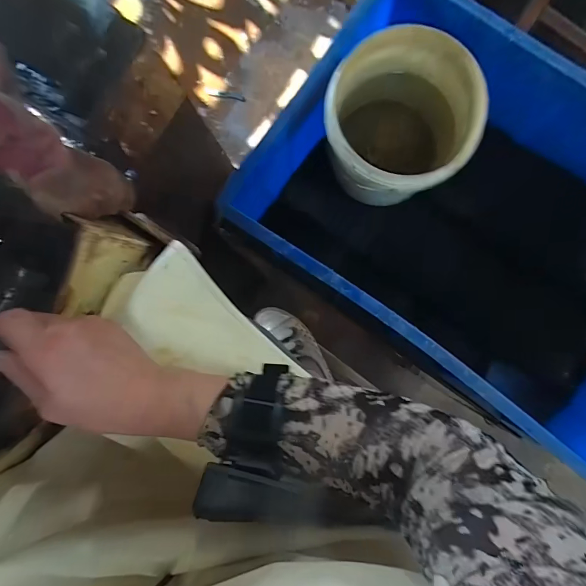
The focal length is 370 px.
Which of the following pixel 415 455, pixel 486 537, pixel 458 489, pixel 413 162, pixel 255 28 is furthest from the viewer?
pixel 255 28

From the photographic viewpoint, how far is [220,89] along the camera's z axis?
121.9cm

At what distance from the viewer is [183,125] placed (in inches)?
30.48

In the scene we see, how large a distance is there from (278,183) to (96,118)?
300 mm

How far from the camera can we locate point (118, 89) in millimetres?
544

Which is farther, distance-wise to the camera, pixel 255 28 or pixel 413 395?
pixel 255 28

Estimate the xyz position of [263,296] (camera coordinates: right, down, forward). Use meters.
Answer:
(-0.092, 0.010, 1.152)

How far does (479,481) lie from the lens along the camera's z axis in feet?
0.640

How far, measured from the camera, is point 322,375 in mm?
663

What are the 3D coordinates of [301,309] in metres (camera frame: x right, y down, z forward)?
(0.026, 0.052, 1.173)

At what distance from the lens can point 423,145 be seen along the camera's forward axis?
489 mm

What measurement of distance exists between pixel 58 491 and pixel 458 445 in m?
0.421

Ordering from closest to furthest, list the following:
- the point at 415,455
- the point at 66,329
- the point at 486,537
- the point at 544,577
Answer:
the point at 544,577 < the point at 486,537 < the point at 415,455 < the point at 66,329

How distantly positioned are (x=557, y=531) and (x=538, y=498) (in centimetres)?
2.0

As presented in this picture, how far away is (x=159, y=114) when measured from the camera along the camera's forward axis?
634 millimetres

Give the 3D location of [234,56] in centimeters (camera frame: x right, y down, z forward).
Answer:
(-19.2, -78.1, 121.9)

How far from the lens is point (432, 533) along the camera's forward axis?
0.194 meters

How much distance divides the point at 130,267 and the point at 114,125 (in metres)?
0.300

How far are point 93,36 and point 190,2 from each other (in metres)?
0.961

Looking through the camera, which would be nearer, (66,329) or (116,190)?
(66,329)

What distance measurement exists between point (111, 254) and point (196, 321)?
122 mm

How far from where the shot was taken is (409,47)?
15.38 inches

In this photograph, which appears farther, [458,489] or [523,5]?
[523,5]
